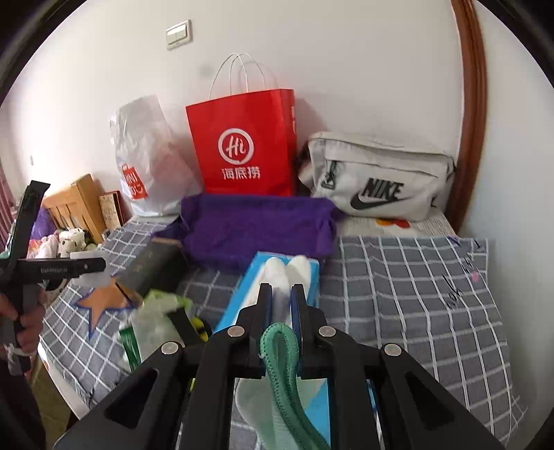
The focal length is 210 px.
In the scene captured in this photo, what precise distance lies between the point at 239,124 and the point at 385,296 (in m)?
0.42

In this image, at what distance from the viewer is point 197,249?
40.1 cm

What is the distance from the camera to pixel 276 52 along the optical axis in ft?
1.26

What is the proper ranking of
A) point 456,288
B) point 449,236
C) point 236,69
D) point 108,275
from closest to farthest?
1. point 108,275
2. point 456,288
3. point 449,236
4. point 236,69

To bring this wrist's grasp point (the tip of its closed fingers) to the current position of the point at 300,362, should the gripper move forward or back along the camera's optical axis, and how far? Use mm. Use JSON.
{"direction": "back", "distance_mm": 64}

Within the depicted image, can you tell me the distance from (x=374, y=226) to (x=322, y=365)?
0.42m

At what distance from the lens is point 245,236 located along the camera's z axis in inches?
16.79

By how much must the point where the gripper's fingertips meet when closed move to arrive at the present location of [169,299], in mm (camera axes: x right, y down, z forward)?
(-150, 48, 118)

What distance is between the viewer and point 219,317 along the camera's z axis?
28.6cm

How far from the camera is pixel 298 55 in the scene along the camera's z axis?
15.09 inches

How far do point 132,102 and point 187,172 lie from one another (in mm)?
245

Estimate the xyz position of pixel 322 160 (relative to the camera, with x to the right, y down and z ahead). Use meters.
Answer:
(0.088, -0.165, 0.440)

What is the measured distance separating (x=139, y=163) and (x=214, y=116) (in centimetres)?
21.1

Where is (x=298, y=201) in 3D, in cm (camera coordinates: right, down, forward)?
(3.8, -7.6, 47.0)

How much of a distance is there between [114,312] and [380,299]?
1.486ft

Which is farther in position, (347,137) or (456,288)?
(347,137)

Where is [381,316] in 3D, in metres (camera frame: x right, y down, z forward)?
(0.135, 0.109, 0.252)

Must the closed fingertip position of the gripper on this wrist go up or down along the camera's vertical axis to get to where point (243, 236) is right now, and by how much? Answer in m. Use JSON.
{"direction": "up", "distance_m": 0.036}

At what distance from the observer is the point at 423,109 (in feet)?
1.29

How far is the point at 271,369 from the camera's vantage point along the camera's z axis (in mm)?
66

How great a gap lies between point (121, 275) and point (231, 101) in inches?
15.60

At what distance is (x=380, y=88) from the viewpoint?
39.6 cm

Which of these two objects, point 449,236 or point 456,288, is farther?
point 449,236

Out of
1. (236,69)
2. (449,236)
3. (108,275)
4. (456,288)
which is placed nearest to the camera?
(108,275)

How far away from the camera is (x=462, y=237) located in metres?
0.49

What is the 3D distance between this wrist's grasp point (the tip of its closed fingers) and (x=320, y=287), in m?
0.20

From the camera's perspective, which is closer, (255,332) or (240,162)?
(255,332)
